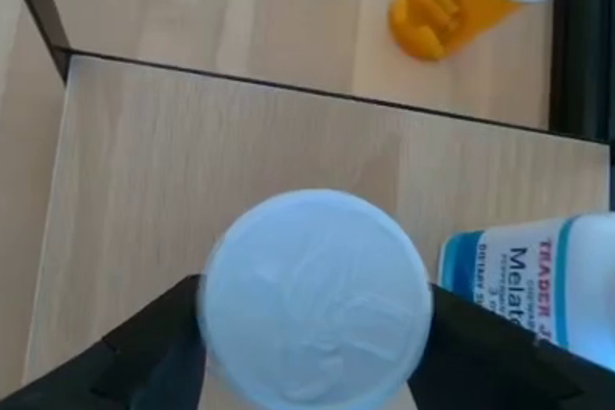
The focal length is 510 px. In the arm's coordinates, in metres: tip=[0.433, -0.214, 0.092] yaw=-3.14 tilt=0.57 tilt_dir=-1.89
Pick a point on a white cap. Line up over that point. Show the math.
White cap: pixel (316, 325)
Going straight down, the gripper lands at: (296, 308)
Error right in the image ≈ -0.004 m
Error up in the image ≈ -0.003 m
Image right, in the arm's axes = (cos(yaw), sin(yaw)) = (cos(-3.14), sin(-3.14)) = (-1.000, -0.002)
Image up, in the arm's axes = (-sin(yaw), cos(yaw)) = (0.002, -1.000)
Move = error right · image right + error up · image up = -0.004 · (-1.000, -0.002) + (-0.003) · (0.002, -1.000) = (0.004, 0.003) m
New position = tip + move = (0.433, -0.214) + (0.004, 0.003) = (0.437, -0.211) m
Distance to move = √(0.004² + 0.003²) = 0.005 m
Lined up before moving (within 0.02 m)? 0.005 < 0.02, so yes
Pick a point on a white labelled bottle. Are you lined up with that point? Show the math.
White labelled bottle: pixel (594, 294)
Going straight down, the gripper lands at: (296, 308)
Error right in the image ≈ 0.061 m
Error up in the image ≈ 0.003 m
Image right, in the arm's axes = (cos(yaw), sin(yaw)) = (cos(-3.14), sin(-3.14)) = (-1.000, -0.002)
Image up, in the arm's axes = (-sin(yaw), cos(yaw)) = (0.002, -1.000)
Move = error right · image right + error up · image up = 0.061 · (-1.000, -0.002) + 0.003 · (0.002, -1.000) = (-0.061, -0.003) m
New position = tip + move = (0.433, -0.214) + (-0.061, -0.003) = (0.372, -0.217) m
Distance to move = √((-0.061)² + (-0.003)²) = 0.061 m
Lined up (within 0.02 m)? 0.061 ≥ 0.02, so no
